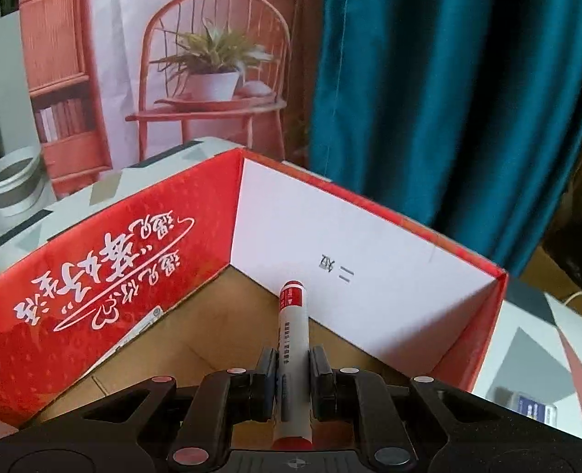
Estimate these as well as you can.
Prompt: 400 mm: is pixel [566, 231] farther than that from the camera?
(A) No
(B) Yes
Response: B

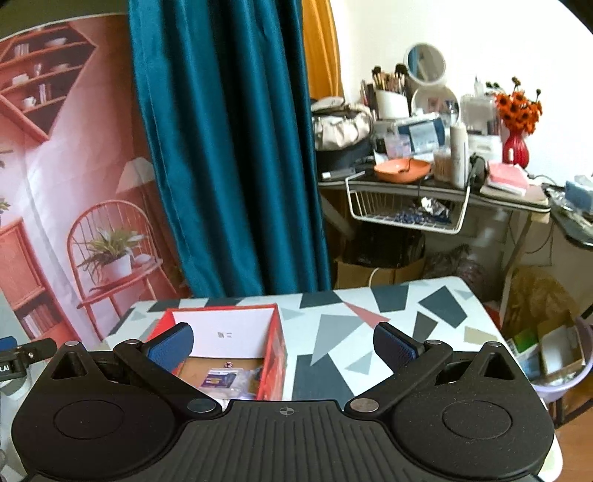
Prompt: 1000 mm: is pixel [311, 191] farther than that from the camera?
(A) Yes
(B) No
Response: B

